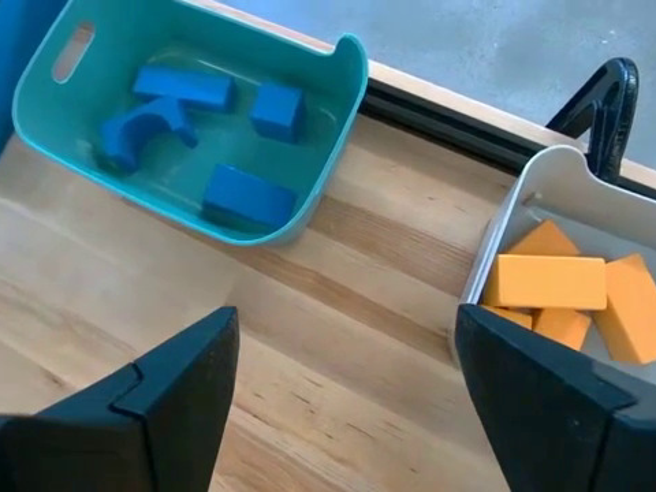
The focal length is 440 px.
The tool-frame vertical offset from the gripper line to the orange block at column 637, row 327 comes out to 0.080 m down.
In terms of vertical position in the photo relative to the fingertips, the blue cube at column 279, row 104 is further up.
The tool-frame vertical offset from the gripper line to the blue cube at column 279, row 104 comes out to 0.041 m up.
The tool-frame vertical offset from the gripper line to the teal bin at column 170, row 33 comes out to 0.092 m up.
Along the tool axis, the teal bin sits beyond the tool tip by 0.292 m.
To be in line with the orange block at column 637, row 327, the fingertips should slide 0.184 m right.
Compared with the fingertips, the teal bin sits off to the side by 0.122 m left.
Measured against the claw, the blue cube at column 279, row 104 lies left.
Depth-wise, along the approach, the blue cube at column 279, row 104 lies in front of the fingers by 0.232 m.
